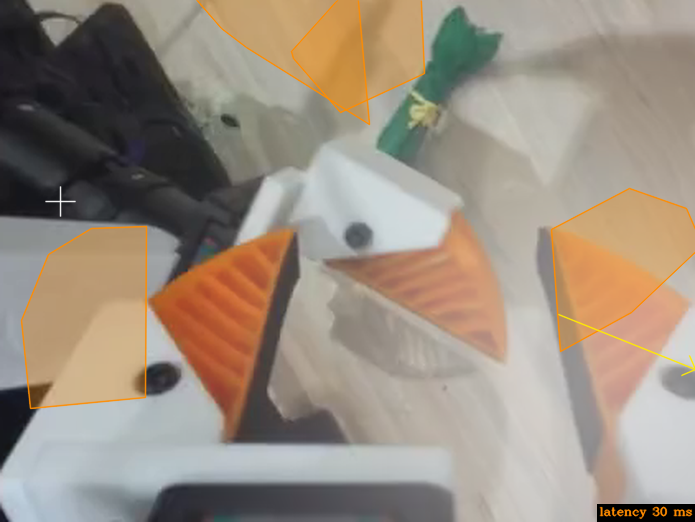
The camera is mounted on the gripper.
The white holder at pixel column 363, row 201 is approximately 4.0 cm in width.
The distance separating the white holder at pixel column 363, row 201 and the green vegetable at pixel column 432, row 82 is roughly 16.8 cm.
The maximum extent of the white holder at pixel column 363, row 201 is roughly 6.2 cm.
